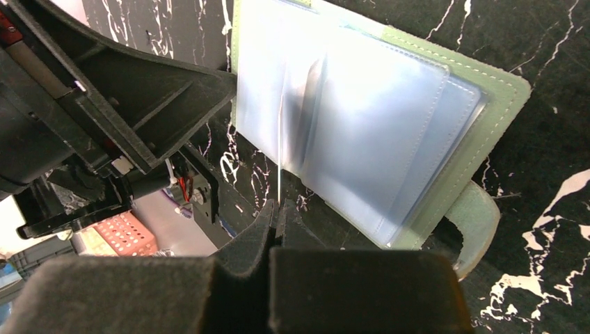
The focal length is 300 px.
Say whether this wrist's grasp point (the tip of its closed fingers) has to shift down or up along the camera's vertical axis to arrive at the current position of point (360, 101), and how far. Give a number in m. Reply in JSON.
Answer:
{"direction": "up", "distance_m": 0.050}

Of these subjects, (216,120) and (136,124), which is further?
(216,120)

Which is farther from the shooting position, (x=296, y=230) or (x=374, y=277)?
(x=296, y=230)

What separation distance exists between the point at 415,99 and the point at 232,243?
0.292 ft

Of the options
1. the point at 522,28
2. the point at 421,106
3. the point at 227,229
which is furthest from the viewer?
the point at 227,229

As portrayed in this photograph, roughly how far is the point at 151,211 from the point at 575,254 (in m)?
0.63

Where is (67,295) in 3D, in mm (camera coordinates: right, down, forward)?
(-23, 13, 30)

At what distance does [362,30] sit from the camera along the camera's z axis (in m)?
0.13

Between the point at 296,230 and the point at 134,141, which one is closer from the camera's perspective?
the point at 296,230

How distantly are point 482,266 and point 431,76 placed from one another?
0.284 feet

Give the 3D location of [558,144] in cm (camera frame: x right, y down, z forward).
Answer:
(8.7, -0.8, 9.9)

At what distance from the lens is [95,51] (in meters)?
0.15

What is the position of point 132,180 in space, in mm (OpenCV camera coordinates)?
(-179, 12, 330)

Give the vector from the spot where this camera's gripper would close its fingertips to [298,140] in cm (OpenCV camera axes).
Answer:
(0.9, -3.5, 3.3)

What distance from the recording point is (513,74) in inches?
3.96

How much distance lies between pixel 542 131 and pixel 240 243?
106mm

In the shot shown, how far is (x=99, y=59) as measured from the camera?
15.2 cm

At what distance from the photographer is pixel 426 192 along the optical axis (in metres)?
0.13

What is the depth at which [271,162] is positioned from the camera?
0.738 feet

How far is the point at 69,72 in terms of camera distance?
0.14m

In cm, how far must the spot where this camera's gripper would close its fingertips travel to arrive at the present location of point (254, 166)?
10.0

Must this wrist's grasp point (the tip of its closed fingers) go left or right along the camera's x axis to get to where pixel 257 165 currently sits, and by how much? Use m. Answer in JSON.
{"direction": "left", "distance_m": 0.023}

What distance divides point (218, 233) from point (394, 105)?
28.8 centimetres

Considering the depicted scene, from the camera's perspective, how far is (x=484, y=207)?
4.66 inches

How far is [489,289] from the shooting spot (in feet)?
0.44

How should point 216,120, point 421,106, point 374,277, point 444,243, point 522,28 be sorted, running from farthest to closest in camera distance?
1. point 216,120
2. point 444,243
3. point 421,106
4. point 522,28
5. point 374,277
